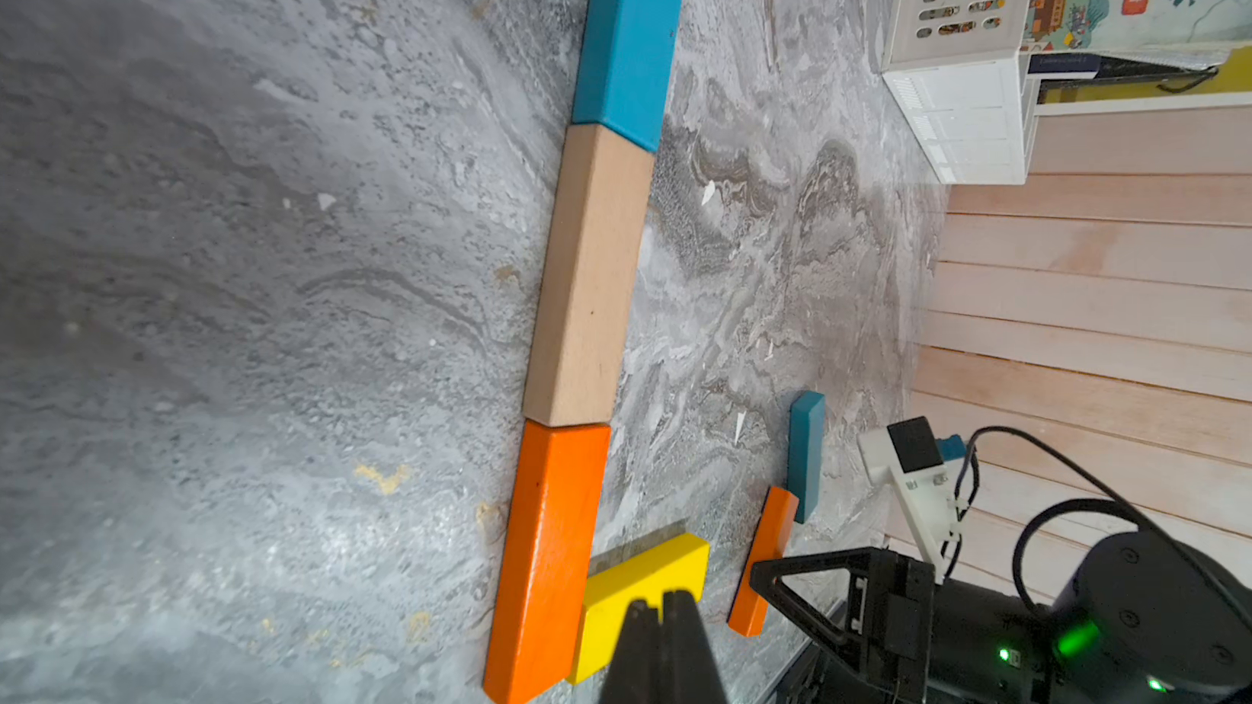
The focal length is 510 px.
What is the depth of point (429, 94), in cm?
12.9
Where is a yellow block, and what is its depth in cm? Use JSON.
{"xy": [670, 566], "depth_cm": 23.3}
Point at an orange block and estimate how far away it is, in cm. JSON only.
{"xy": [564, 455], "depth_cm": 16.8}
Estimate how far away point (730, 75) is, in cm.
23.4
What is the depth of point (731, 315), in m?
0.27
